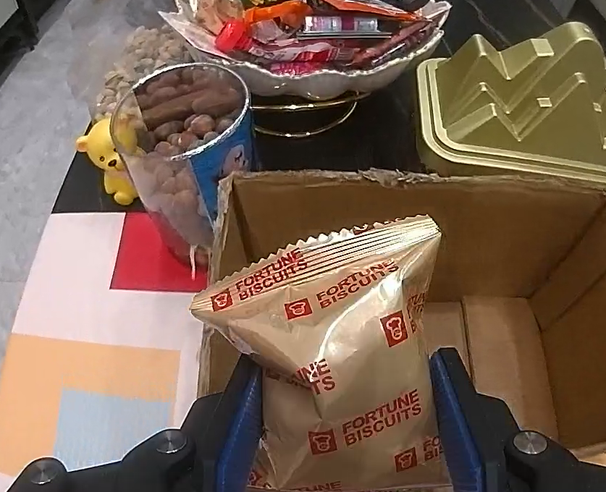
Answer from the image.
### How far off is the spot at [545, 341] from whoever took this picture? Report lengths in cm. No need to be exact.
31 cm.

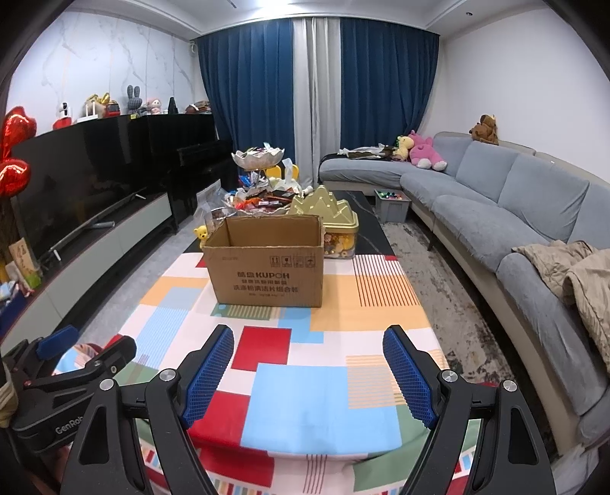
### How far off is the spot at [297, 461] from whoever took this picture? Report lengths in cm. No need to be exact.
24 cm.

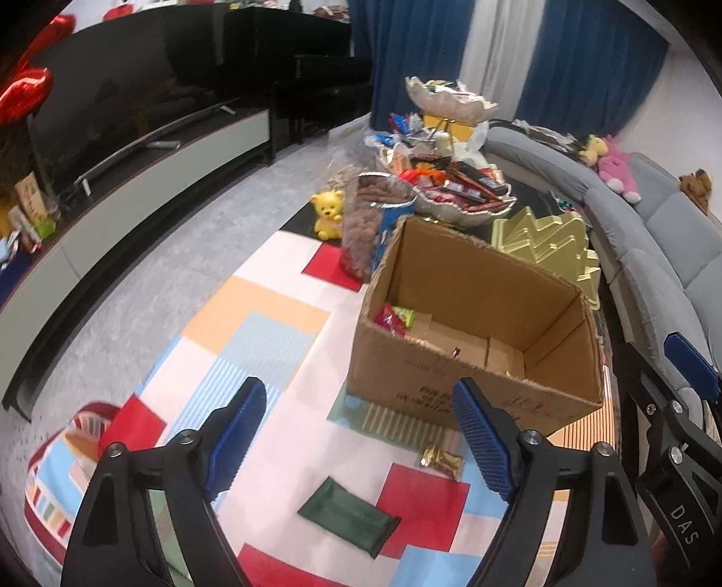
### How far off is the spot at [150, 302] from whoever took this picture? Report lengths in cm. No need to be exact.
84 cm.

